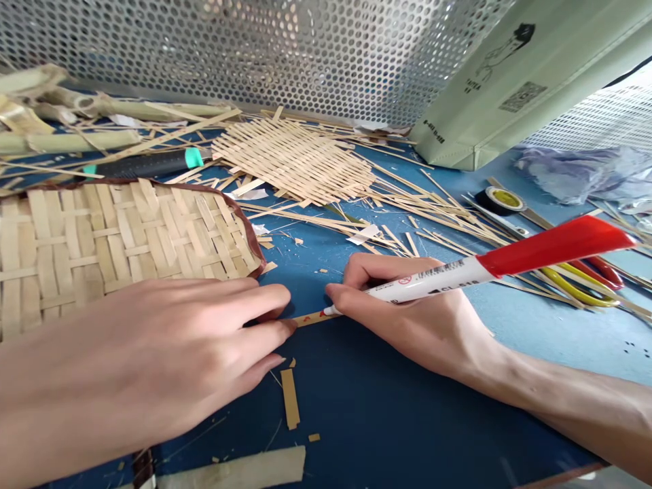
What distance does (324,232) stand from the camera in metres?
0.244

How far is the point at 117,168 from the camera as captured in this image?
7.33 inches

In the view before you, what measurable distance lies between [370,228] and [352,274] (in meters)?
0.119

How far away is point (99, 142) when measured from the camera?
0.199m

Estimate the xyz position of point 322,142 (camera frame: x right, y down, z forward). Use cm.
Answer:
(-0.8, -21.2, 33.9)

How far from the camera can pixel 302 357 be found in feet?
0.520

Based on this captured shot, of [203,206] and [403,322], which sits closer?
[403,322]

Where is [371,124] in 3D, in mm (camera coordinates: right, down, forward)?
(82, -302, 430)

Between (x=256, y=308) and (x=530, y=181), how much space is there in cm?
60.2

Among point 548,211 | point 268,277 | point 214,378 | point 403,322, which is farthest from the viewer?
point 548,211

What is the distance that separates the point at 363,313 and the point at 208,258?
0.441ft

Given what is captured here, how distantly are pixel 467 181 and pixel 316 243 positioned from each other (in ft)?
1.156

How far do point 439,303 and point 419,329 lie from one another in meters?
0.024

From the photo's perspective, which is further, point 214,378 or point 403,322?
point 403,322

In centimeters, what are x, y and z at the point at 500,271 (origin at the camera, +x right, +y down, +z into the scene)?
(7.7, 1.6, 11.2)

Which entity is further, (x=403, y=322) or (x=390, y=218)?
(x=390, y=218)

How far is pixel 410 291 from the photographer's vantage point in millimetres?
135

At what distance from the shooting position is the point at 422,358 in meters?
0.137

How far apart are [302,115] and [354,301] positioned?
0.426 meters

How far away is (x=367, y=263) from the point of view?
0.156 metres

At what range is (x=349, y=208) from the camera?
28.3 cm

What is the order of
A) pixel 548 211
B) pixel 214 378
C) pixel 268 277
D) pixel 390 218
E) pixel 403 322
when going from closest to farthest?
pixel 214 378, pixel 403 322, pixel 268 277, pixel 390 218, pixel 548 211

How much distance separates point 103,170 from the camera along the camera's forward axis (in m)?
0.179
